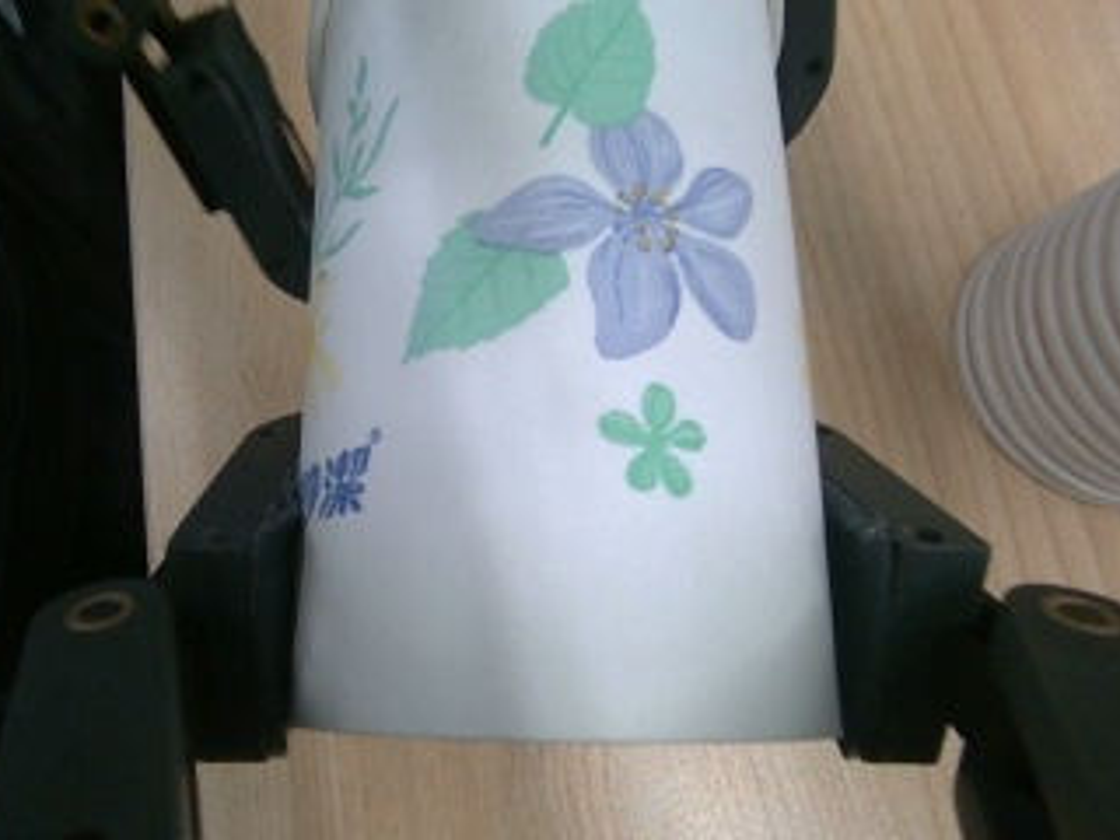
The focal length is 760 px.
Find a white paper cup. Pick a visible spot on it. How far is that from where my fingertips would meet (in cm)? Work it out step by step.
Where the fingertips would meet: at (527, 463), depth ≈ 11.2 cm
White paper cup: at (1083, 306), depth ≈ 14.8 cm
Ahead = object depth - fingertip depth = 14.8 - 11.2 = 3.6 cm
Right of the fingertips ≈ 11.2 cm
Down from the fingertips ≈ -2.9 cm
Distance = sqrt(ahead^2 + right^2 + down^2) = sqrt(3.6^2 + 11.2^2 + (-2.9)^2) = 12.1 cm
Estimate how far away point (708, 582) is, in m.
0.07
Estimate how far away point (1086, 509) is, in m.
0.18
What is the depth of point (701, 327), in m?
0.07
